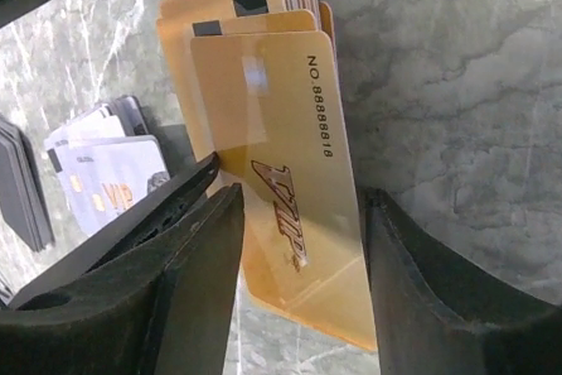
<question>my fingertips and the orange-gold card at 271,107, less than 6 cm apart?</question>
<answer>yes</answer>
